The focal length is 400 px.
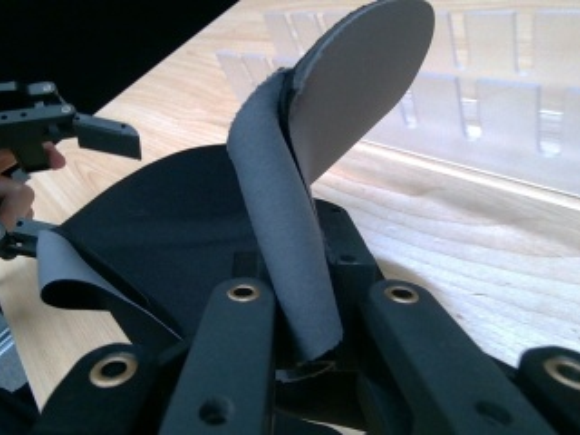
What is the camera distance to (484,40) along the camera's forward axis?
24.5 cm

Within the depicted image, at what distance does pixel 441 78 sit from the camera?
214mm

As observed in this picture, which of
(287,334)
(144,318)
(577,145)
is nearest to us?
(287,334)

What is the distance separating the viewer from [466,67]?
26.7 cm

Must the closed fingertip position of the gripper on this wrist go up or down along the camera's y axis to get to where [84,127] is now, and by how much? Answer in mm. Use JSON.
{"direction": "up", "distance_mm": 57}

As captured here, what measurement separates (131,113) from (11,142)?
30.5 centimetres

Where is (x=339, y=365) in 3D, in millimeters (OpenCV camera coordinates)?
(10, 30, 80)

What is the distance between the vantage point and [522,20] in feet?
0.896

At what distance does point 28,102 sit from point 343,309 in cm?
24.2

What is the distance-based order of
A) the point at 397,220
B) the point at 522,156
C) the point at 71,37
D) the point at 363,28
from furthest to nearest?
1. the point at 71,37
2. the point at 397,220
3. the point at 522,156
4. the point at 363,28

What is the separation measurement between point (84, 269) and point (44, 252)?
0.069 ft

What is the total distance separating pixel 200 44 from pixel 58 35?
35.7cm

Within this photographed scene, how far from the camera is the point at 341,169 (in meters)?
0.296

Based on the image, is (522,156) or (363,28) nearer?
(363,28)

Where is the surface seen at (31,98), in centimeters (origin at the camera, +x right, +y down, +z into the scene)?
(-15.7, -7.2, 22.8)

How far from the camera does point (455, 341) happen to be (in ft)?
0.205

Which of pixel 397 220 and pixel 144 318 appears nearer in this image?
pixel 144 318

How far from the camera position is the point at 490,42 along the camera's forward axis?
0.244m

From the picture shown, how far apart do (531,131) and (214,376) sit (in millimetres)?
211

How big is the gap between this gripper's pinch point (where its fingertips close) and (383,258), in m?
0.136

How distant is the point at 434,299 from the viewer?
74 mm

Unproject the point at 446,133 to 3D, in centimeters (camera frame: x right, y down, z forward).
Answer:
(9.5, -5.1, 24.5)

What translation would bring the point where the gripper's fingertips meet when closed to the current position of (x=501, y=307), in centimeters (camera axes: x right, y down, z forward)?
(10.1, 3.7, 8.5)

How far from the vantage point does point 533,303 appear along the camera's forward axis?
19.4 centimetres

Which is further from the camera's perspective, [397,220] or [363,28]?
[397,220]

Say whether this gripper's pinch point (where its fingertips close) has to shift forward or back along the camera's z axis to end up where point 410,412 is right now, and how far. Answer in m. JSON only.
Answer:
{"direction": "back", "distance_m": 0.049}
